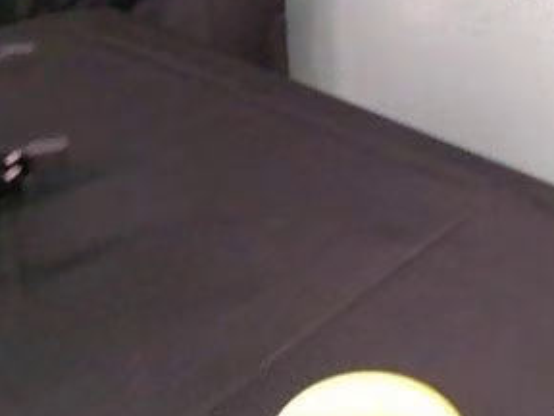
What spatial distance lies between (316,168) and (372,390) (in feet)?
1.056

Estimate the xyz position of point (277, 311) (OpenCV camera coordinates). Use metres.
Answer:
(0.001, 0.058, 0.432)

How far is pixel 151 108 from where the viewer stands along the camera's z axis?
2.181ft

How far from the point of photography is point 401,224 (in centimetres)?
49.3

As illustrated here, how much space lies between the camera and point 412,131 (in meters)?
0.596

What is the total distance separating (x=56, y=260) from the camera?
1.608 ft

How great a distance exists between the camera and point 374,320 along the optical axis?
419 mm

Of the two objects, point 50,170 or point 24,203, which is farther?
point 50,170

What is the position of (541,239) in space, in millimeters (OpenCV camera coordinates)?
(168, 20, 466)

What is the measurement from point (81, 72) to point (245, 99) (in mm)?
175

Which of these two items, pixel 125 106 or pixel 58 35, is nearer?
pixel 125 106

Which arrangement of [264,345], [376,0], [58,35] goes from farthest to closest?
[376,0]
[58,35]
[264,345]

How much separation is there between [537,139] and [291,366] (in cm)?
55.1

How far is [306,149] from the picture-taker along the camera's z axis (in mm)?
584

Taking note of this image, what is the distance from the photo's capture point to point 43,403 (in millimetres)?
390

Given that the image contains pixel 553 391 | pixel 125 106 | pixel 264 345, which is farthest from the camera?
pixel 125 106

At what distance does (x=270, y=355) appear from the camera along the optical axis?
404 mm

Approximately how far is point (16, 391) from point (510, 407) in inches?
9.73

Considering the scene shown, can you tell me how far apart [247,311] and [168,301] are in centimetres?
4.8

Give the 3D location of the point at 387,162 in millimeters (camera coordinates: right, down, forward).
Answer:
(83, -34, 559)

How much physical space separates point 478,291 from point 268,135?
239 mm

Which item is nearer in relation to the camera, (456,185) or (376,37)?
(456,185)

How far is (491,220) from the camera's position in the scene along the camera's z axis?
48.9cm
